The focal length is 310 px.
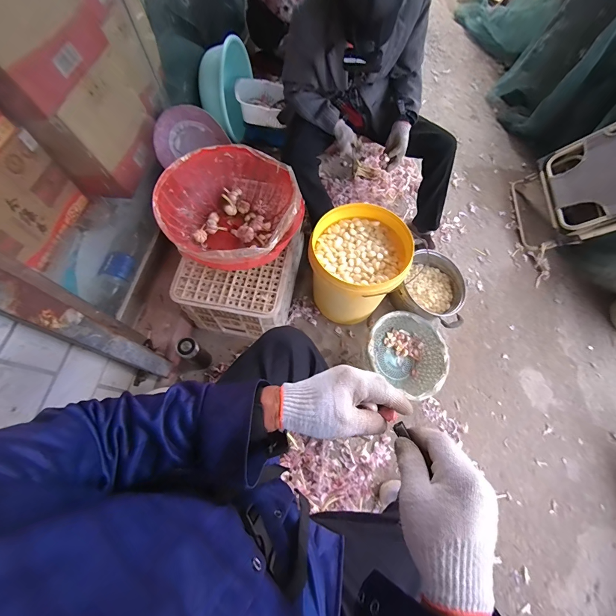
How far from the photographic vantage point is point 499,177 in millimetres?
2214

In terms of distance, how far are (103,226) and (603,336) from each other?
2.736 metres

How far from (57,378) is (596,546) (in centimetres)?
210.1

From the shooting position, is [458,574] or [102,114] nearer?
[458,574]

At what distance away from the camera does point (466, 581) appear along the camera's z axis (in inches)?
10.19

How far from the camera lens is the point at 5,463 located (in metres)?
0.233

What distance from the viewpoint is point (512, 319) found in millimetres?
1653

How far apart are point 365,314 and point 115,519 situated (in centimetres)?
113.8

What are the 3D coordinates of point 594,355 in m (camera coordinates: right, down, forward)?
(1.657, 0.273, 1.768)

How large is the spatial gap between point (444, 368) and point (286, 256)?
78.4 cm

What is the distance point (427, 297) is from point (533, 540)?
1.061 meters

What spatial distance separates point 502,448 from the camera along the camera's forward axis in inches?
52.64

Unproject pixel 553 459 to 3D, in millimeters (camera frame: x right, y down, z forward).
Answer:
(1122, 692, 1395)

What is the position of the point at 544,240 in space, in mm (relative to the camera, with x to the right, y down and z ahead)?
(1514, -434, 1958)

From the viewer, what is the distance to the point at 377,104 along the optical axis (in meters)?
1.286

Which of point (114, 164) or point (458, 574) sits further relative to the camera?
point (114, 164)

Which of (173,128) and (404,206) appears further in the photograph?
(404,206)

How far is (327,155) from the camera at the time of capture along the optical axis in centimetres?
190.5

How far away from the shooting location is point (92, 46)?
98.7 centimetres

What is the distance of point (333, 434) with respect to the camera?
13.55 inches

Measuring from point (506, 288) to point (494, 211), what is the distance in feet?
1.979

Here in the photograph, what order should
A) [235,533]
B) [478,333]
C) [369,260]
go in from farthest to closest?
1. [478,333]
2. [369,260]
3. [235,533]

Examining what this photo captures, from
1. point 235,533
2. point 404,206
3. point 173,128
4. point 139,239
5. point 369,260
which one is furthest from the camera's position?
point 404,206
